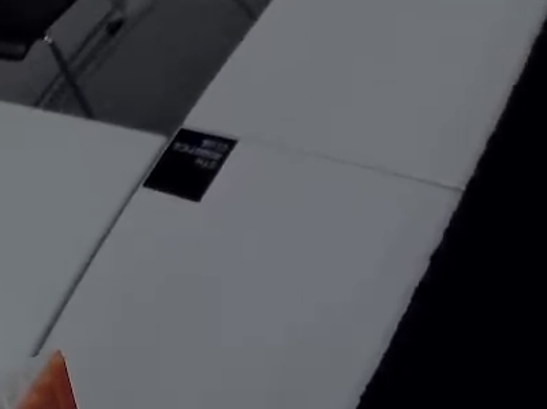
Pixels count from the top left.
Okay, the spot at pixel 29,14 versus the spot at pixel 379,115: which one's closer to the camera?
spot at pixel 379,115
From where this photo was taken, how far away is the spot at pixel 115,11? Use cm. Number only.
193.1
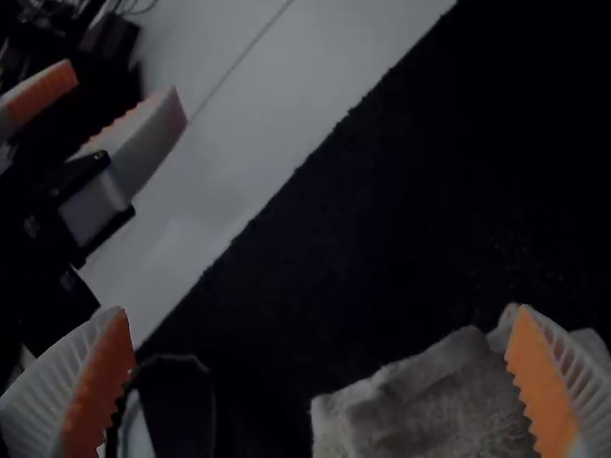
Okay, the spot at pixel 447,378 versus the spot at pixel 41,372: which one's closer to the camera?
spot at pixel 41,372
From where this photo was taken, how far away is the spot at pixel 431,26? Use cm. Number only.
33.2
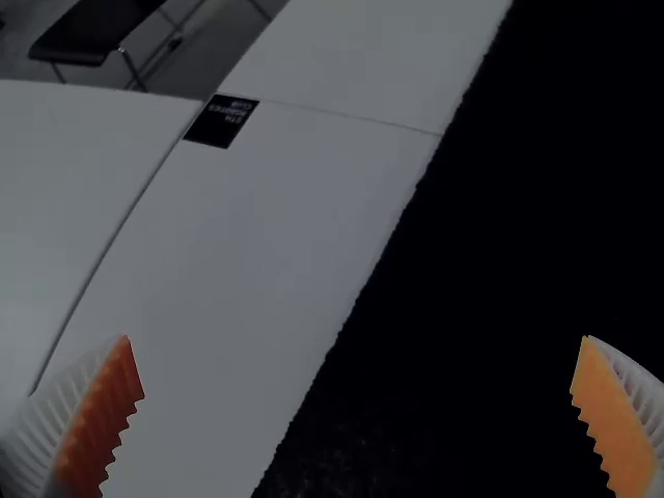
Okay, the spot at pixel 46,414 versus the spot at pixel 283,329: which one's closer to the camera?
spot at pixel 46,414
From where this photo was taken, how far away is the spot at pixel 383,219? Use cm. Number only.
34.5
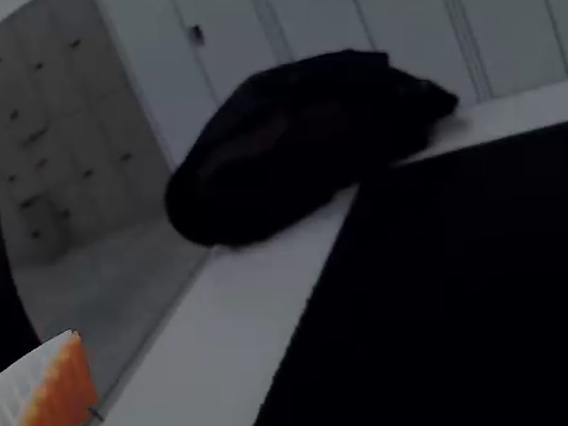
Okay, the spot at pixel 97,206 versus the spot at pixel 74,418: which one's closer to the camera?
spot at pixel 74,418
From where this photo was taken, how far away is the spot at pixel 268,0? Use cm. Number only.
354.0
